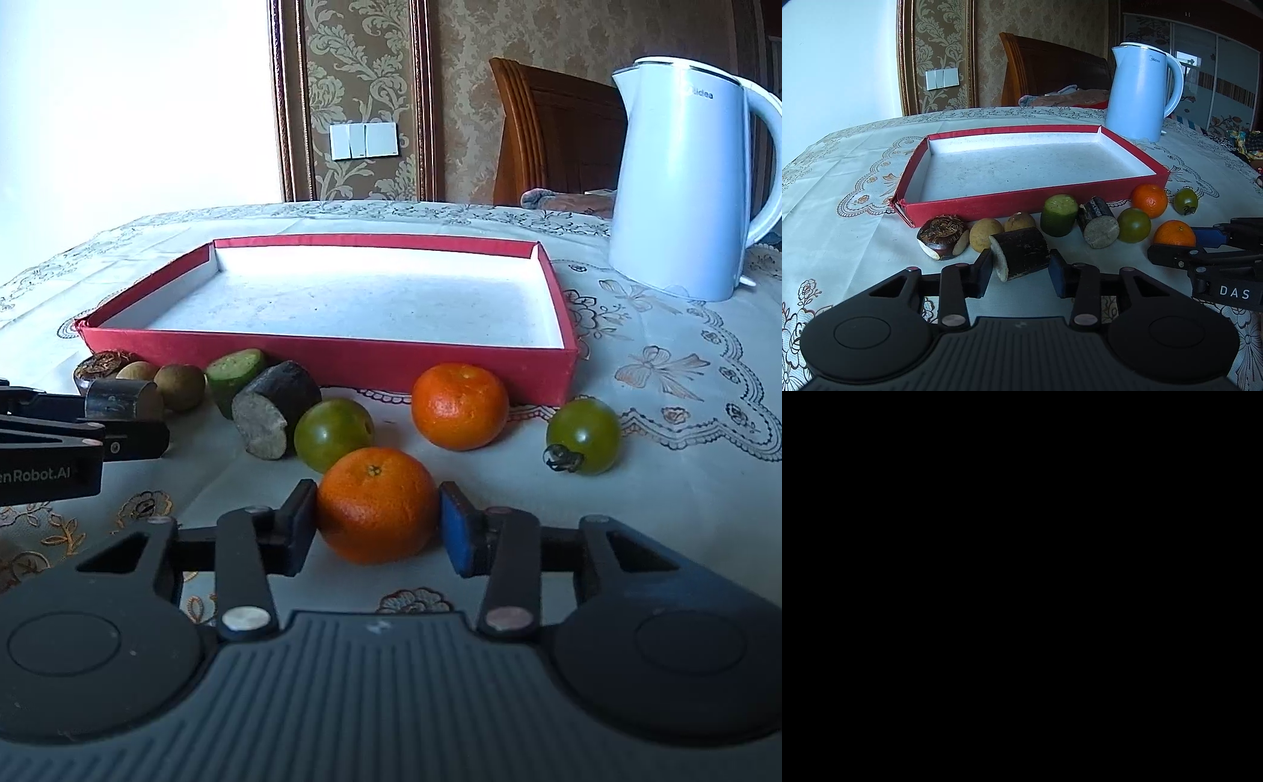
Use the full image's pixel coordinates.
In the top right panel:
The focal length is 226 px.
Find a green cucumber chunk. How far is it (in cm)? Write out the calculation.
Location: (1058, 215)
Edge pixels: (1052, 236), (1065, 193)
Apparent span = sqrt((1065 - 1052)**2 + (236 - 193)**2) = 45 px
Actual span ~ 4.1 cm
Depth = focal length * actual span / apparent span = 226 * 4.1 / 45 = 20.6 cm
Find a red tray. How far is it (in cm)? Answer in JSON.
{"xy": [990, 206], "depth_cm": 20.6}
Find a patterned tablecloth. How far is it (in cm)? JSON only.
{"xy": [842, 180], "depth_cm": 28.5}
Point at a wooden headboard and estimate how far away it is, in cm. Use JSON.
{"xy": [1052, 66], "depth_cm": 139.2}
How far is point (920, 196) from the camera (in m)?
0.250
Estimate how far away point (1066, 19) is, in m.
1.448
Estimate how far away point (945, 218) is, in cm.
19.1
